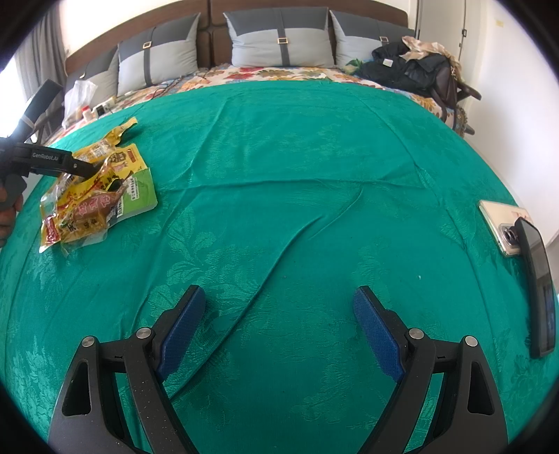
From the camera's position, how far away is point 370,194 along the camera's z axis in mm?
167

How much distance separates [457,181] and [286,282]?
238mm

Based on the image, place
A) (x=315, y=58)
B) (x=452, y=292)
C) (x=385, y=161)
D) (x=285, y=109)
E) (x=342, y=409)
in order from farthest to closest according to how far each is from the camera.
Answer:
(x=315, y=58) > (x=285, y=109) > (x=385, y=161) > (x=452, y=292) > (x=342, y=409)

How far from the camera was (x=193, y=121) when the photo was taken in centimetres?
27.0

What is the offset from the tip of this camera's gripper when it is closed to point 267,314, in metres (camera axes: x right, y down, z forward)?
(-0.006, 0.009, -0.018)

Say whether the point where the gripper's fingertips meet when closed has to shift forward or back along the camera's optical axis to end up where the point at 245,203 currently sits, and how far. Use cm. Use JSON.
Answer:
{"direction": "forward", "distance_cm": 3.2}

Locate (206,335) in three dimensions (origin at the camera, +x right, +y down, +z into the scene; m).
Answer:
(-0.038, 0.057, 0.103)

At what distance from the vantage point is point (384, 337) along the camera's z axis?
0.071 meters

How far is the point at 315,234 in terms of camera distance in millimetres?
143

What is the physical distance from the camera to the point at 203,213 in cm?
15.6

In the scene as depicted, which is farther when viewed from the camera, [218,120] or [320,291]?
[218,120]

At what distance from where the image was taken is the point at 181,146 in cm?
22.3

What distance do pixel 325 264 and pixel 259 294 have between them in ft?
0.144

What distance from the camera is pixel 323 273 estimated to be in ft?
0.412

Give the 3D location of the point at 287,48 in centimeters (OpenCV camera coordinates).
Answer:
(5.4, -93.5, 81.0)

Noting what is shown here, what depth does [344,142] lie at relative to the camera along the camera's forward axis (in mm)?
218

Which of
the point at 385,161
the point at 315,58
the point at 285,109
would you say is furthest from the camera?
the point at 315,58

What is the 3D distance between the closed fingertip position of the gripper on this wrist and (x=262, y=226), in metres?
0.045

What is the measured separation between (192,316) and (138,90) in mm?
1370

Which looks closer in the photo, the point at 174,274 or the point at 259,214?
the point at 174,274

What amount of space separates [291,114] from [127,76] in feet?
4.237

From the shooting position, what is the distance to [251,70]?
0.821 m

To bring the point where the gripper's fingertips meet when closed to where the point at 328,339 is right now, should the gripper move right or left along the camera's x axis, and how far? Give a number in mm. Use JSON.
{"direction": "right", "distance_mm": 26}

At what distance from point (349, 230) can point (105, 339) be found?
185 millimetres

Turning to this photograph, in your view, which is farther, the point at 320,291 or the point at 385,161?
the point at 385,161

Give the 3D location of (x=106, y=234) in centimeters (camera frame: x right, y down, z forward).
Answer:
(-14.7, 0.3, 14.4)

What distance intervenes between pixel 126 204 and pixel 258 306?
0.136 metres
